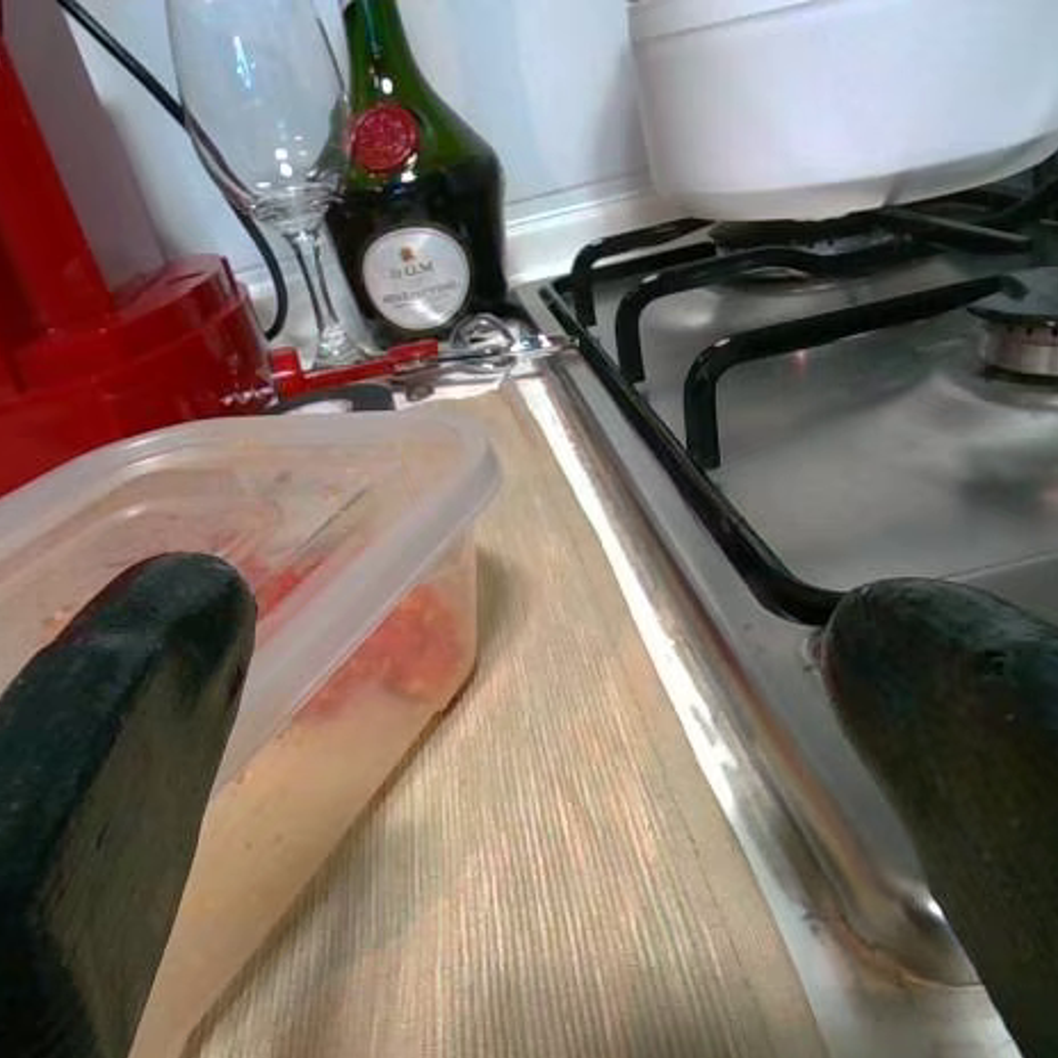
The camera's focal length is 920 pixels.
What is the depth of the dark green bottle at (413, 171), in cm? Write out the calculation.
Real span ≈ 8.0 cm
Edge pixels: (351, 173), (501, 170)
Span in pixels = sqrt((501 - 351)^2 + (173 - 170)^2) = 150 px
Distance = focal length * real span / span in pixels = 920 * 8.0 / 150 = 49.1 cm
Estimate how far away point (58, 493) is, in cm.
24.3
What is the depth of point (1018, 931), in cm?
7.3
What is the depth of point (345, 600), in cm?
16.6
